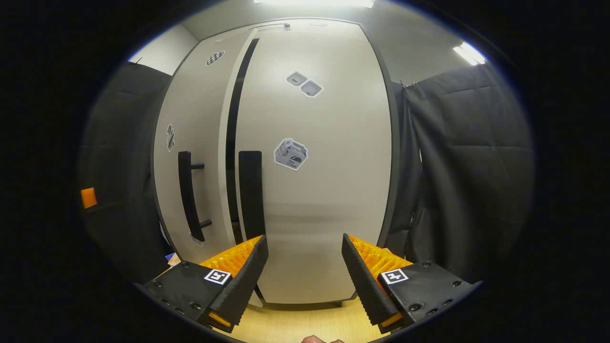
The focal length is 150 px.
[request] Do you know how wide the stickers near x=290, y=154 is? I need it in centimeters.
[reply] 4.4 centimetres.
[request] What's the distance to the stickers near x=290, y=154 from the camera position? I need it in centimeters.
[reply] 20.2 centimetres.
